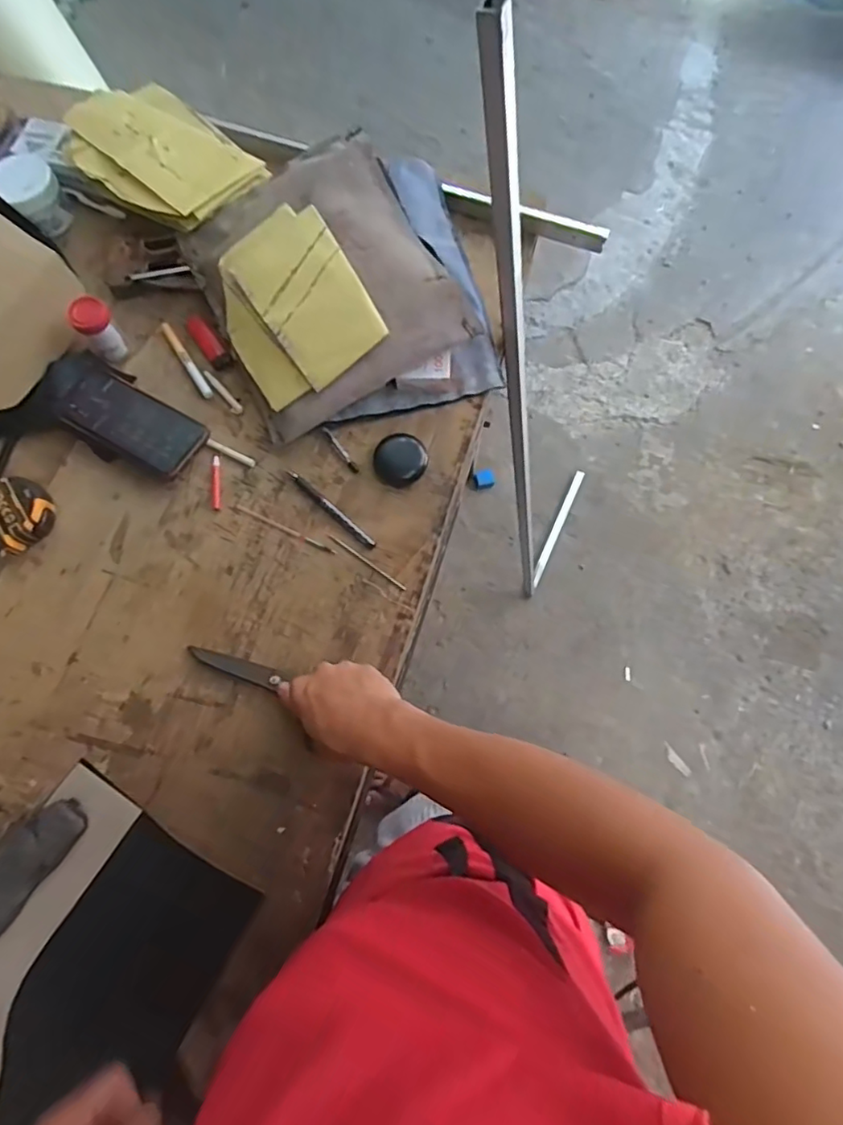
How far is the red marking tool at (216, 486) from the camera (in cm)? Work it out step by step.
Edge pixels: (216, 455), (215, 512)
Physical size across the view ≈ 6.6 cm
Size in pixels = √((216 − 215)² + (512 − 455)²) = 57 px
Focal length ≈ 580 px
Distance = focal length × physical size / size in pixels = 580 × 6.6 / 57 = 67.2 cm
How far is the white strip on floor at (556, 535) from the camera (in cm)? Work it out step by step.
Edge pixels: (582, 470), (532, 585)
Physical size across the view ≈ 33.9 cm
Size in pixels = √((582 − 532)² + (585 − 470)²) = 125 px
Distance = focal length × physical size / size in pixels = 580 × 33.9 / 125 = 157.3 cm
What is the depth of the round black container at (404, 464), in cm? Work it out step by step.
Edge pixels: (372, 461), (428, 461)
Physical size across the view ≈ 6.5 cm
Size in pixels = 428 − 372 = 56 px
Distance = focal length × physical size / size in pixels = 580 × 6.5 / 56 = 67.3 cm
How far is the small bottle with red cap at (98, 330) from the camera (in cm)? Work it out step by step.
Edge pixels: (73, 300), (126, 359)
Physical size across the view ≈ 9.5 cm
Size in pixels = √((126 − 73)² + (359 − 300)²) = 79 px
Distance = focal length × physical size / size in pixels = 580 × 9.5 / 79 = 69.7 cm
